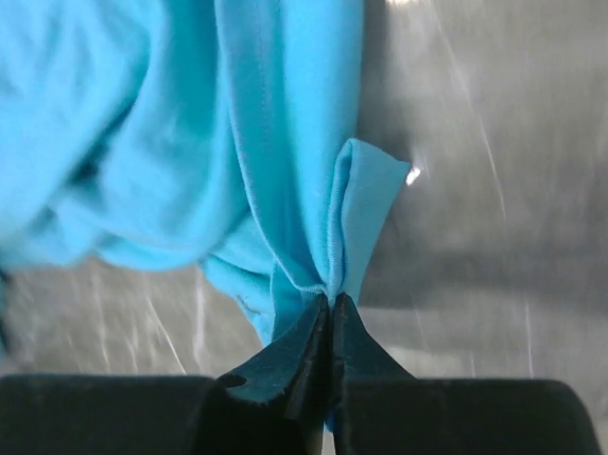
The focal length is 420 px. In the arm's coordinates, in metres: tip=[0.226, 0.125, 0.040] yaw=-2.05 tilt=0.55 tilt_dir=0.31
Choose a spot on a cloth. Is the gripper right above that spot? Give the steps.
Cloth: pixel (175, 132)
Going straight down, the gripper lands at: (366, 264)
Gap right in the picture: about -0.077 m
Gap up in the picture: about 0.051 m
Picture right, in the arm's axes = (cos(yaw), sin(yaw)) = (cos(-2.05), sin(-2.05)) = (-0.461, -0.887)
Picture up, in the arm's axes = (-sin(yaw), cos(yaw)) = (0.887, -0.461)
Move = gap right * picture right + gap up * picture up = -0.077 * (-0.461, -0.887) + 0.051 * (0.887, -0.461) = (0.081, 0.045) m
New position = tip + move = (0.226, 0.125) + (0.081, 0.045) = (0.307, 0.170) m
Length of the move = sqrt(0.081^2 + 0.045^2) = 0.093 m
Lined up (within 0.02 m)? 0.093 >= 0.02, so no
